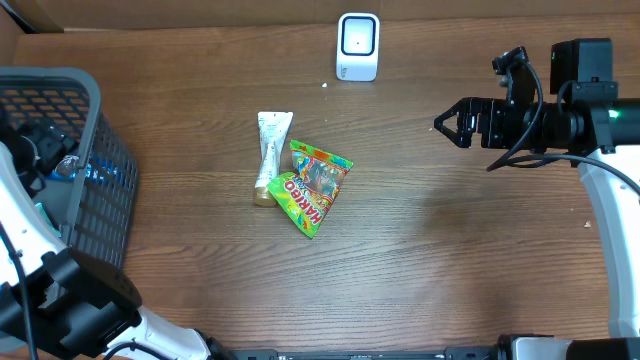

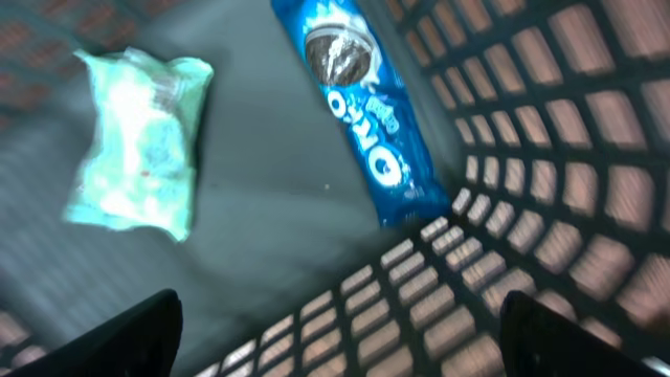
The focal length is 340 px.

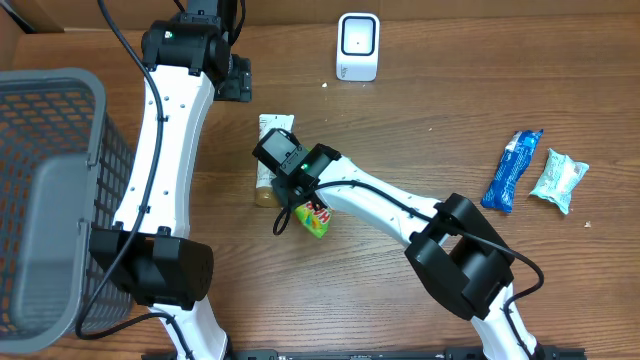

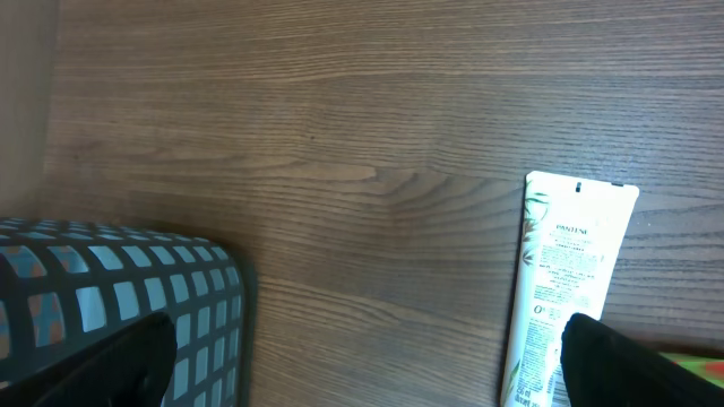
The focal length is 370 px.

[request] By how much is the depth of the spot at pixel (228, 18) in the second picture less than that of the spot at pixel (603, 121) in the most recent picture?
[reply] 4.3 centimeters
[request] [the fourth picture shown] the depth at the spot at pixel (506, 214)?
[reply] roughly 30.9 centimeters
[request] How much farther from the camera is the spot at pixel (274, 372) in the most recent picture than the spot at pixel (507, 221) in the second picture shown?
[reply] 17.8 centimeters
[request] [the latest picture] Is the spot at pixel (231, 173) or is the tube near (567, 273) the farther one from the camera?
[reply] the spot at pixel (231, 173)
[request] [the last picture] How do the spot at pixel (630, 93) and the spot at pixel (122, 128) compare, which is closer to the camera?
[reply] the spot at pixel (630, 93)
